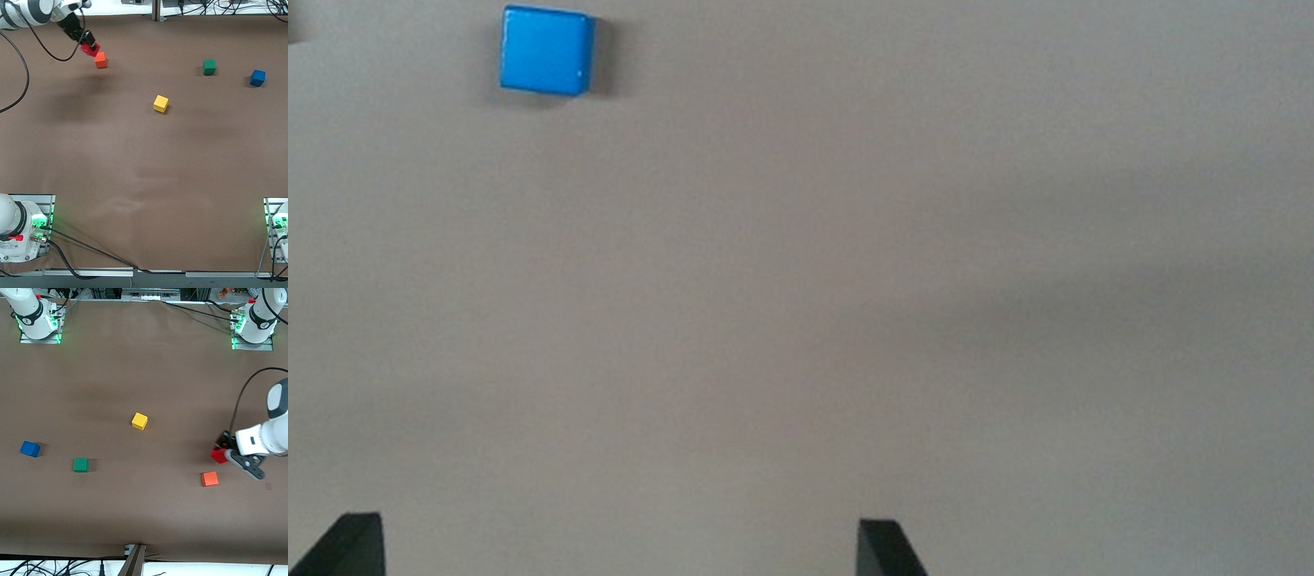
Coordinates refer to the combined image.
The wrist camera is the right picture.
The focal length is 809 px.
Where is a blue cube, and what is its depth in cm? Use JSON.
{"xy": [547, 52], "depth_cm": 48.8}
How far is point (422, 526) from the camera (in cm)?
63.0
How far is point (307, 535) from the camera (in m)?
0.636
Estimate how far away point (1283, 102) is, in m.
0.521
